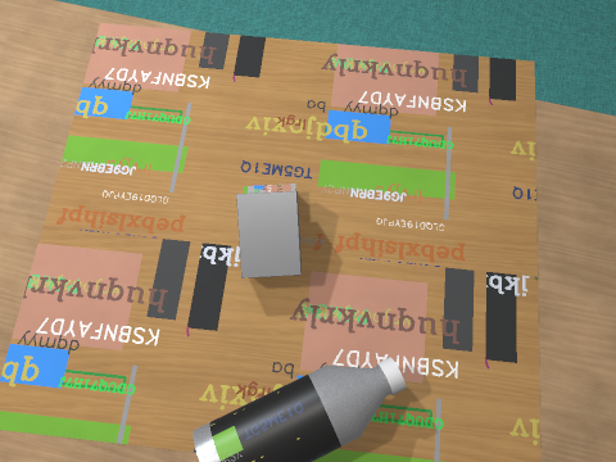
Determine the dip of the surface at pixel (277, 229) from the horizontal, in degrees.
23°.
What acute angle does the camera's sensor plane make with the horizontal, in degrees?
20°.
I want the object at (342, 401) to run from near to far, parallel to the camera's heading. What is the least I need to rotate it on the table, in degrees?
68°.
